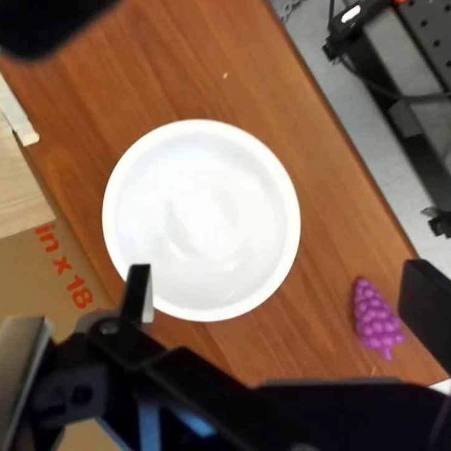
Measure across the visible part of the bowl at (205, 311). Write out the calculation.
Actual span ≈ 21.8 cm
Opposite edges: (126, 150), (277, 287)
Span in the image = √((277 - 126)² + (287 - 150)²) = 204 px
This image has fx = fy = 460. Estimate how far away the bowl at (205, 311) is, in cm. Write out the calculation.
Distance from the camera = focal length · actual span / span in the image = 460 · 21.8 / 204 = 49.2 cm
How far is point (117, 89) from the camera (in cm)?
57.1
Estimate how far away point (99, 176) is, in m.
0.587
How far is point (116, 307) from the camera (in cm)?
61.0
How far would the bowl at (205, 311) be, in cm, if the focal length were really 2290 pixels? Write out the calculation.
Distance from the camera = focal length · actual span / span in the image = 2290 · 21.8 / 204 = 244.7 cm
